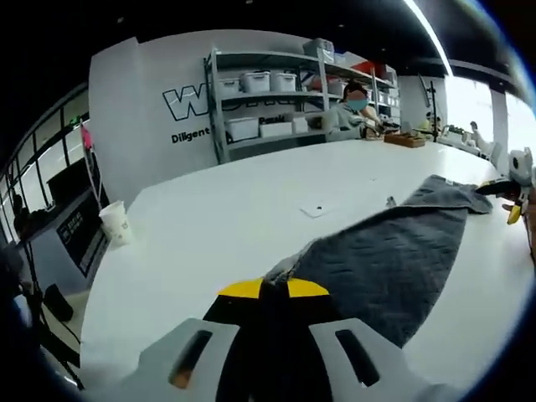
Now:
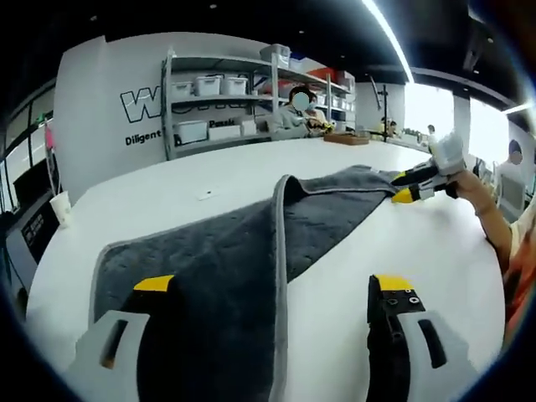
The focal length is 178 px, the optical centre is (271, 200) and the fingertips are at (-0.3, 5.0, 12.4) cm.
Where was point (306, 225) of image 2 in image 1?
[433, 248]
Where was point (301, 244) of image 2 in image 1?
[440, 267]
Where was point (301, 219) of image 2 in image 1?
[429, 242]
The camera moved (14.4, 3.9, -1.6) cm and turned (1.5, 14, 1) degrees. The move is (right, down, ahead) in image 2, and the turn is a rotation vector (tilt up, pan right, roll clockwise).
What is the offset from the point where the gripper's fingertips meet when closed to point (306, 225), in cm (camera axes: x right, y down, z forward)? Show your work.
Same point in image 1: (433, 248)
Lens distortion: too large to triangulate
Depth by eye ≈ 23.7 cm
Right of the camera ≈ 4.8 cm
Down from the camera ≈ 3.4 cm
From the fingertips = (right, down, depth) - fingertips = (4.8, 3.4, 23.7) - (-0.3, 5.0, 12.4) = (5.1, -1.6, 11.3) cm
Between the fingers? no
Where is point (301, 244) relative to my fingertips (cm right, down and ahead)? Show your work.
Same point in image 1: (440, 267)
Lens distortion: too large to triangulate
Depth by eye ≈ 20.3 cm
Right of the camera ≈ 3.6 cm
Down from the camera ≈ 5.1 cm
From the fingertips = (right, down, depth) - fingertips = (3.6, 5.1, 20.3) - (-0.3, 5.0, 12.4) = (3.9, 0.1, 7.9) cm
Between the fingers? no
